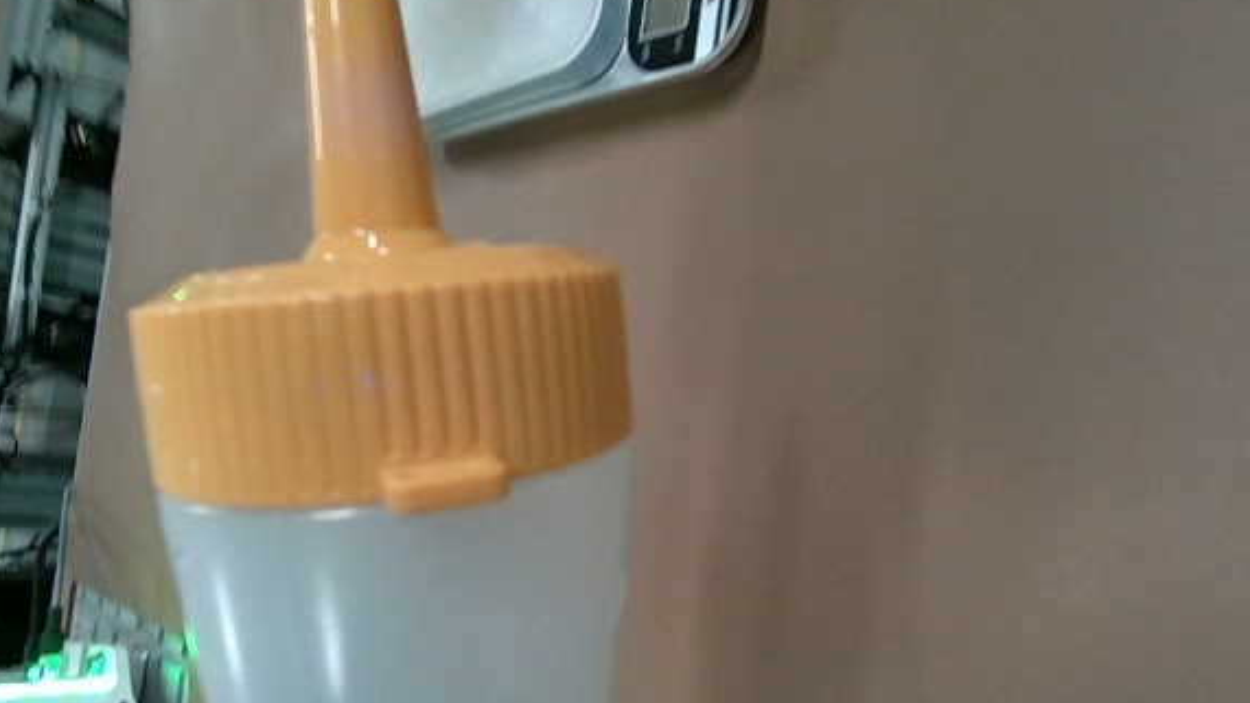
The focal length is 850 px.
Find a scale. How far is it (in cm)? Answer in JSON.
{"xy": [605, 3], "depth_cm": 31.7}
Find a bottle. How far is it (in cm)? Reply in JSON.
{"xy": [386, 417], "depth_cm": 7.4}
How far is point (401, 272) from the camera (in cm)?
7.6
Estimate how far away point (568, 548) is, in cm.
8.5
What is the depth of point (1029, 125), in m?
0.241
